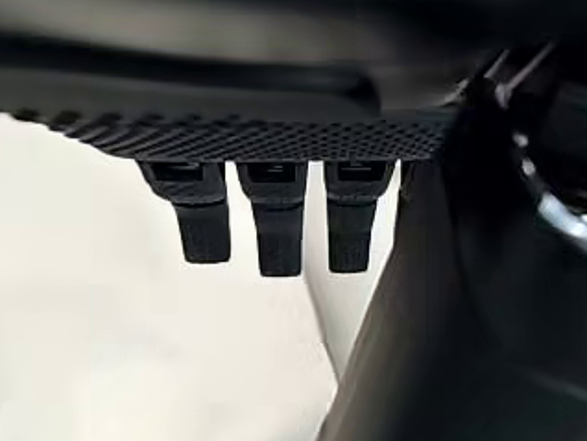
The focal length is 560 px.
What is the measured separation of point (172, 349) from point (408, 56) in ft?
1.247

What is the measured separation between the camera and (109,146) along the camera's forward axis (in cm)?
8.9

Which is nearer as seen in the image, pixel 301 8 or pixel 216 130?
pixel 301 8

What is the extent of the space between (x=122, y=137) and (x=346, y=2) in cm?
4.3

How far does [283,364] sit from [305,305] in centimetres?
5.7

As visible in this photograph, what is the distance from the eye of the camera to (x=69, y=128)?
0.079m

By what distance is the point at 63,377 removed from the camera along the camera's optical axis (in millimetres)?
341

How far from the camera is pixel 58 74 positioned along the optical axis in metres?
0.063

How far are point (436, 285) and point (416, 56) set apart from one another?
1.01 inches

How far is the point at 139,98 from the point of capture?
0.069m

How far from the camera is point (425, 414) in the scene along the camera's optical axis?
2.54 inches

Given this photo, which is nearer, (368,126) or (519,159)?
(519,159)

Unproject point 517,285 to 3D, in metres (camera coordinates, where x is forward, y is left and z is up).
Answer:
(0.054, -0.022, -0.006)

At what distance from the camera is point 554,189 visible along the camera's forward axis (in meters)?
0.056

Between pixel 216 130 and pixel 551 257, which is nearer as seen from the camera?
pixel 551 257

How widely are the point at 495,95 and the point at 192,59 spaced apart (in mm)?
33

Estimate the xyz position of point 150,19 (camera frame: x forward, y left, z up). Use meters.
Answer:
(0.056, 0.014, 0.020)

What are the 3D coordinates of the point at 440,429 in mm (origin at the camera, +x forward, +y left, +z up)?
(63, -17, -24)

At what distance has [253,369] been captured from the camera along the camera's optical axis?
0.466 m

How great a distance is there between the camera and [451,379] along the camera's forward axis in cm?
6.1
